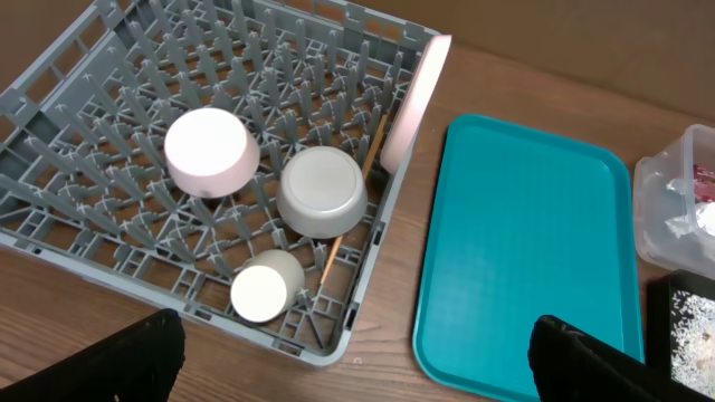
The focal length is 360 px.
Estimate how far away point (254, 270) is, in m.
0.37
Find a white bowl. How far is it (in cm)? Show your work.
Location: (210, 151)
Endpoints: (190, 112), (230, 193)
Size in the image = √((230 - 190)² + (193 - 112)²) = 90 px
Actual size ≈ 11.2 cm
Distance = focal length × actual size / size in the image = 360 × 11.2 / 90 = 44.8 cm
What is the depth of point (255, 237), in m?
0.49
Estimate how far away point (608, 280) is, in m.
0.52
